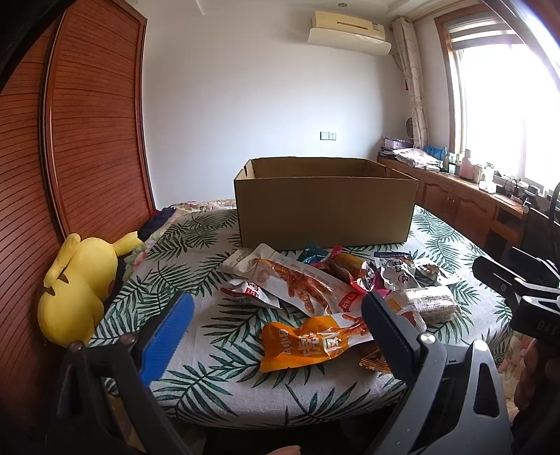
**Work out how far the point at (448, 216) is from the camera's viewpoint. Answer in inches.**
46.6 inches

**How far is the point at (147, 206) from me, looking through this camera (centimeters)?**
111.0 centimeters

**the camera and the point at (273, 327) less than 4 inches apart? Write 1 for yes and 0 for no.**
0

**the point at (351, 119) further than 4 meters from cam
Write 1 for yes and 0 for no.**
0

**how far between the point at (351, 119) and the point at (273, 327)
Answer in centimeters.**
223.9 centimeters

